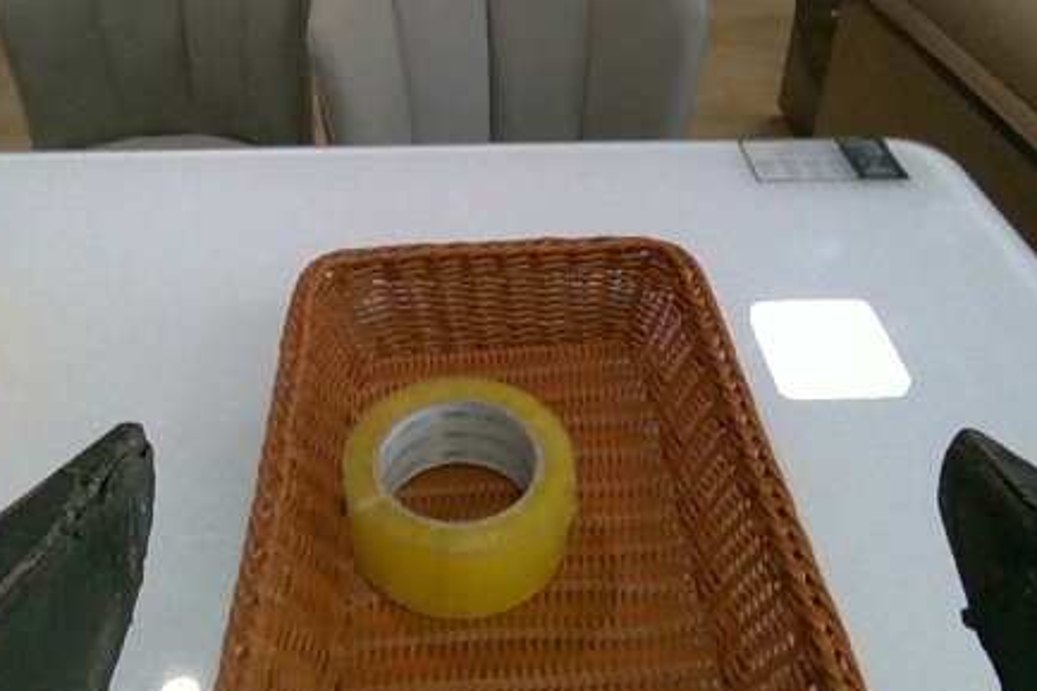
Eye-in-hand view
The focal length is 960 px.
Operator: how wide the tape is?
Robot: 0.105 metres.
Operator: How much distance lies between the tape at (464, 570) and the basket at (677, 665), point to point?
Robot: 0.106 metres.
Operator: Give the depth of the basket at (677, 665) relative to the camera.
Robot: 0.425 metres.
